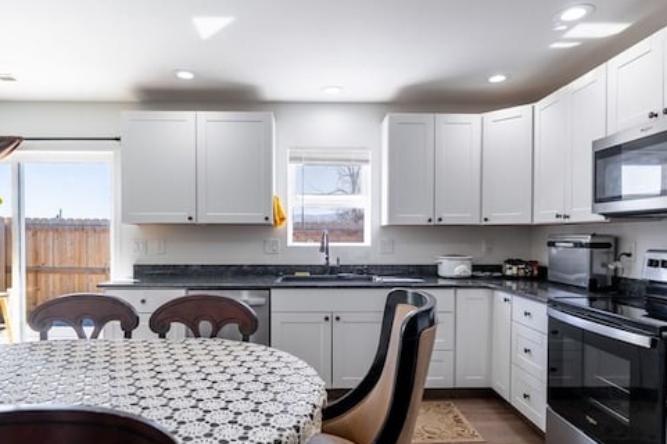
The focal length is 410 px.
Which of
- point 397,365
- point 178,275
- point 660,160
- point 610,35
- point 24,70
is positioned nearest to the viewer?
point 397,365

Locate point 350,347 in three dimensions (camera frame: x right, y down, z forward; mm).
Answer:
(125, 919, 2994)

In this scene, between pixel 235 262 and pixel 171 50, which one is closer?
pixel 171 50

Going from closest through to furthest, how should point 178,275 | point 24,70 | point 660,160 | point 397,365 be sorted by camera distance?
point 397,365
point 660,160
point 24,70
point 178,275

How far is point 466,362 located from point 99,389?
254 cm

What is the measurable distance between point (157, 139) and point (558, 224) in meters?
3.15

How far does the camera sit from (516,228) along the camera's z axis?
366cm

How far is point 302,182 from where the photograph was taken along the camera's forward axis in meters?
3.70

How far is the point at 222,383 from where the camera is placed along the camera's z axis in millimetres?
1250

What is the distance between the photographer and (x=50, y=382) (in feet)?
4.13

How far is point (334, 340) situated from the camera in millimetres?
2986

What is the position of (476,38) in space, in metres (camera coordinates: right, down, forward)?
(0.86, -1.10, 2.45)

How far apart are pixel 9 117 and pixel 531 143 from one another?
4.36 m

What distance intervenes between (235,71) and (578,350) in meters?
2.74

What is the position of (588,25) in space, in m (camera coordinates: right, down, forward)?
(1.44, -1.10, 2.30)

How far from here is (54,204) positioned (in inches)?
146

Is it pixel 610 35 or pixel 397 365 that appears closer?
pixel 397 365

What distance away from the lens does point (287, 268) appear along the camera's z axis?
3617 mm

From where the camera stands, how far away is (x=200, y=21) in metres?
2.27

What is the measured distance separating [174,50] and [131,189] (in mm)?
1204

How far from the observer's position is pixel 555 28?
2.33 m

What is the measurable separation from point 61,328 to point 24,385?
2929 mm
